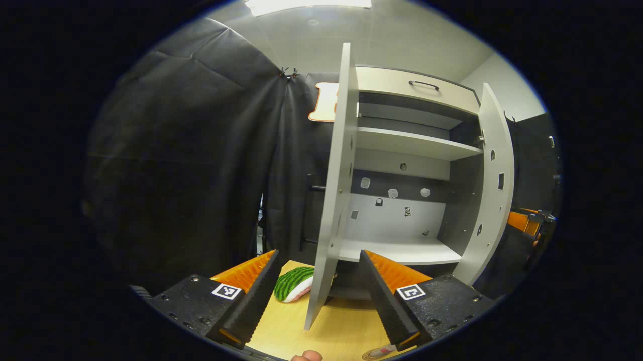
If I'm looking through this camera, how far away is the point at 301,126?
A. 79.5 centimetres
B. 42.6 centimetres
A
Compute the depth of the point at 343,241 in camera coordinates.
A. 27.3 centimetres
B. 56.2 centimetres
B
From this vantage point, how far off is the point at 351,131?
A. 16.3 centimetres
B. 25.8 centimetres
B
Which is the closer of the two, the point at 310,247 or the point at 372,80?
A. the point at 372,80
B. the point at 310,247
A
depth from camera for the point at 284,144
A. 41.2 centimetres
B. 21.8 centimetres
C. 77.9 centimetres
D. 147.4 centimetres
C
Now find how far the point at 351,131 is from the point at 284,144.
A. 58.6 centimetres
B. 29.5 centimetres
A
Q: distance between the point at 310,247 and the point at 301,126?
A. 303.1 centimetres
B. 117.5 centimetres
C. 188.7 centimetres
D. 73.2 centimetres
D
